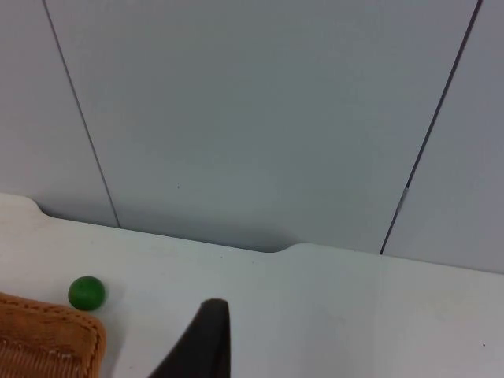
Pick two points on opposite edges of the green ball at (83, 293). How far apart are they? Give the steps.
True size ≈ 4.6 cm
Edges: (68, 293), (106, 293)
Size in pixels = 106 - 68 = 38 px
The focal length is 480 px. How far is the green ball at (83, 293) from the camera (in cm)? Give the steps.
Depth = focal length * true size / size in pixels = 480 * 4.6 / 38 = 58.1 cm
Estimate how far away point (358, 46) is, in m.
0.451
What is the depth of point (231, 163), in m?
0.607
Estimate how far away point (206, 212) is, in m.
0.696
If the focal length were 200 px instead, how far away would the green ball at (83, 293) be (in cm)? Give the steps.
Depth = focal length * true size / size in pixels = 200 * 4.6 / 38 = 24.2 cm
